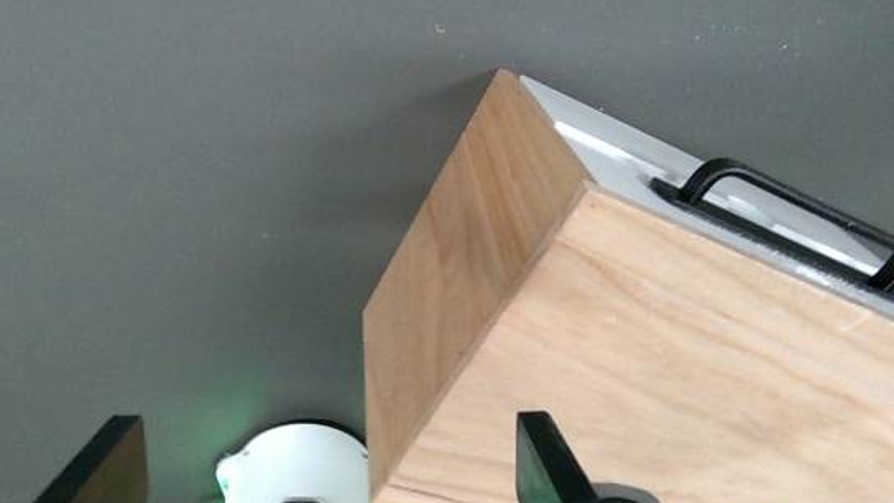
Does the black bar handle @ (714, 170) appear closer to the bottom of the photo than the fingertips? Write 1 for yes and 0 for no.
0
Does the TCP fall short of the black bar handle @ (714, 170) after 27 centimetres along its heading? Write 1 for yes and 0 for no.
0
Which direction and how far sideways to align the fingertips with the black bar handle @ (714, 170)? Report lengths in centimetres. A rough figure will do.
20 to the right
